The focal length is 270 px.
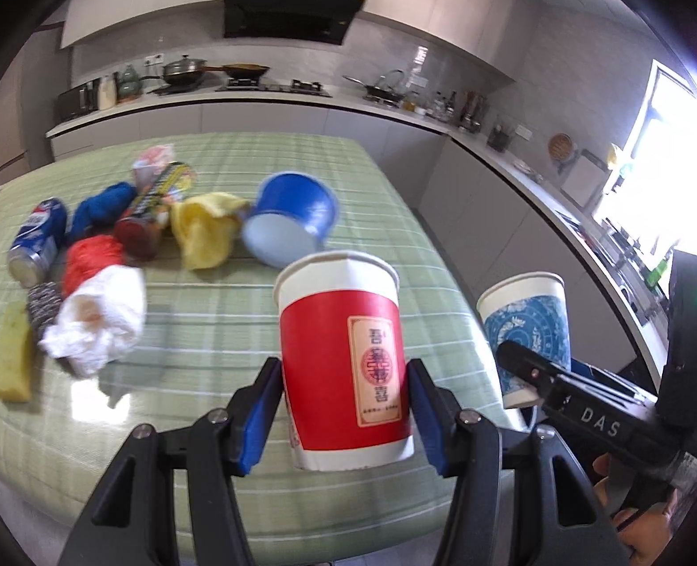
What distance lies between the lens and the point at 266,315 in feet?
0.676

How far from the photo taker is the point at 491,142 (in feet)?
5.637

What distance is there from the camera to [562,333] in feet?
0.410

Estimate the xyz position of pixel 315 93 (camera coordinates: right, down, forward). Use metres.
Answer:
(-0.193, -1.168, 1.360)

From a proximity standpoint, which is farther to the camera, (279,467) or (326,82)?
(326,82)

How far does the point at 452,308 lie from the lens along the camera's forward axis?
26.1cm

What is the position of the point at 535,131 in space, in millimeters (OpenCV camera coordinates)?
(1347, -1106, 1367)

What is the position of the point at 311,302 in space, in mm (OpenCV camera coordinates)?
(-14, 7, 101)

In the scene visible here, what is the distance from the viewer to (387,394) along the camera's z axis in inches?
3.59

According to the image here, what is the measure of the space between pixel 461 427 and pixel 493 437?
1.1 cm

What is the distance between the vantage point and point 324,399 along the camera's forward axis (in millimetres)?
88

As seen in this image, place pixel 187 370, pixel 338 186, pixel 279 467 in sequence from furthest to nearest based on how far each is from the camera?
pixel 338 186 → pixel 187 370 → pixel 279 467

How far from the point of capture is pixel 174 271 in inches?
8.32

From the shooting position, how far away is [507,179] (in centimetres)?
119.1

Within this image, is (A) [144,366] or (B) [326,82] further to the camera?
(B) [326,82]

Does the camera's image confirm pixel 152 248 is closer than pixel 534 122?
Yes

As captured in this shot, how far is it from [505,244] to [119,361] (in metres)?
1.508

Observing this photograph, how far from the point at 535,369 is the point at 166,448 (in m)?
0.159

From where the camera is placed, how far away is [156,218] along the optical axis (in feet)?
0.654

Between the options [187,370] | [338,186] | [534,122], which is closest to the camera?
[187,370]

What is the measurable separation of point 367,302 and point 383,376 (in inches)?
1.10

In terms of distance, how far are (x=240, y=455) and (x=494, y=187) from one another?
1.589 metres

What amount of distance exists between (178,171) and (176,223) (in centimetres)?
10.1
